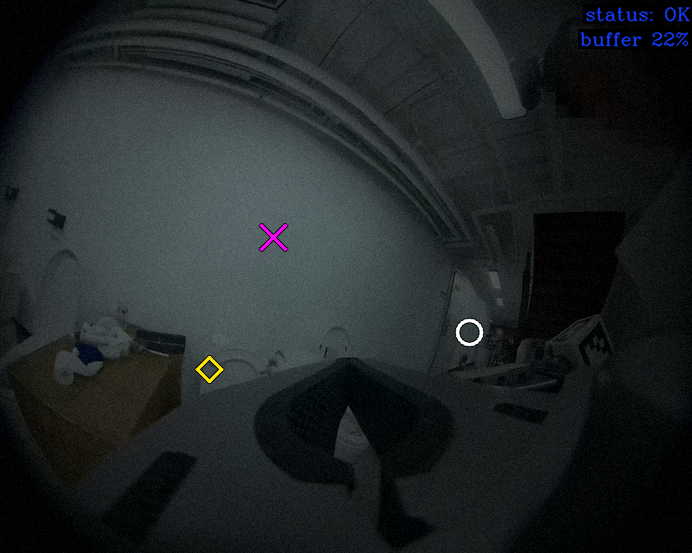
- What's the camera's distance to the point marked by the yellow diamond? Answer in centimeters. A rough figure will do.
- The depth is 61 cm.
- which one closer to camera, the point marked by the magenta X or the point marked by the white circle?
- That's the point marked by the magenta X.
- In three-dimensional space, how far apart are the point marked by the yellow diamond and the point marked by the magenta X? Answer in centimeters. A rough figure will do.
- approx 89 cm
